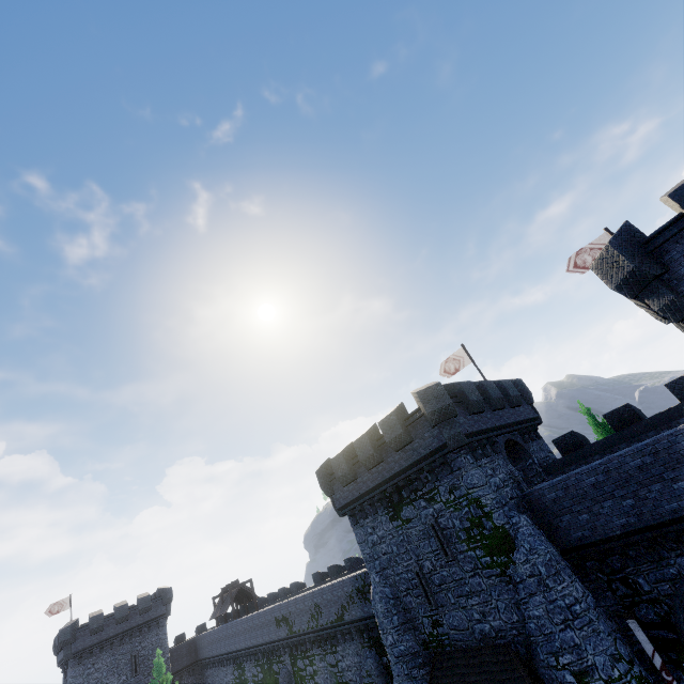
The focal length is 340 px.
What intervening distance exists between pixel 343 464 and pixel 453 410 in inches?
317

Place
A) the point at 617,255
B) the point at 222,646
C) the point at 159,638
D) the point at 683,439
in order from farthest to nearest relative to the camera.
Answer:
the point at 159,638
the point at 222,646
the point at 683,439
the point at 617,255

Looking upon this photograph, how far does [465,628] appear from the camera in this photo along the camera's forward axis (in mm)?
15734

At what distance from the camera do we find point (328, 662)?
27.1 metres

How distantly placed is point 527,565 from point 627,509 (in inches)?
183

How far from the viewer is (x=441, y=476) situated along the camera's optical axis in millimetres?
17062

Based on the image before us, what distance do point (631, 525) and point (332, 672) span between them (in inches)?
1012

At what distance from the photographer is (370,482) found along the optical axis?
65.6ft

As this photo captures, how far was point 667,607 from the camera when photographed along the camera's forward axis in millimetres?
13164

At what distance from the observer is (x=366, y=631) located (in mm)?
24172

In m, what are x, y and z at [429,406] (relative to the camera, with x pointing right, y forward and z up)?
(4.27, 16.78, -3.17)

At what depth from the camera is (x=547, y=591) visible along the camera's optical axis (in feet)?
43.9

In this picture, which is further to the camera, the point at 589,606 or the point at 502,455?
the point at 502,455

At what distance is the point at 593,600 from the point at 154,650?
172 ft

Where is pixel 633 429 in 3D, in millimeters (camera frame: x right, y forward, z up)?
(14131, 16594, -4226)

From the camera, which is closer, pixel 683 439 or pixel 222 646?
pixel 683 439

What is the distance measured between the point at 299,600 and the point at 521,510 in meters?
23.1

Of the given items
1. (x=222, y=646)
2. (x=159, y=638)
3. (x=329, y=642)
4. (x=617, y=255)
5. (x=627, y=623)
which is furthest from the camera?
(x=159, y=638)

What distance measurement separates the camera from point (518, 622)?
14062 millimetres

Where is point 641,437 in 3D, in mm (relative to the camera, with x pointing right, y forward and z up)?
(14326, 16344, -4571)

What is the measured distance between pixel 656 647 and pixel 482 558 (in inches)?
262

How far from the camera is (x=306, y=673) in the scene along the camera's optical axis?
29.1m

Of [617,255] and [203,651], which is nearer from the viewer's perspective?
[617,255]
